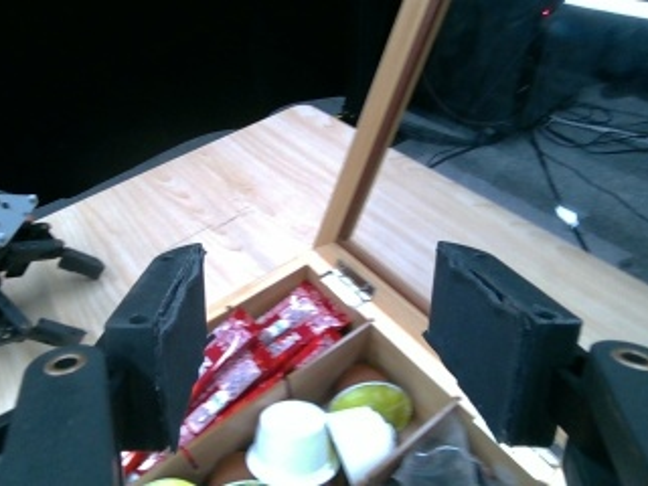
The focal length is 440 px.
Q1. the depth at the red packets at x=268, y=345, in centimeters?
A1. 30.3 cm

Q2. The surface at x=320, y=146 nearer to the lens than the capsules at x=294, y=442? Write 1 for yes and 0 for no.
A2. 0

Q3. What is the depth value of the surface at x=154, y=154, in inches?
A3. 39.7 in

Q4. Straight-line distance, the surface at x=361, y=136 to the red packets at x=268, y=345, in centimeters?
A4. 15.6 cm

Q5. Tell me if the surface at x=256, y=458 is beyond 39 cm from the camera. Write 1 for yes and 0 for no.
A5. 0

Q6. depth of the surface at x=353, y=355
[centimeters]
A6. 29.7 cm

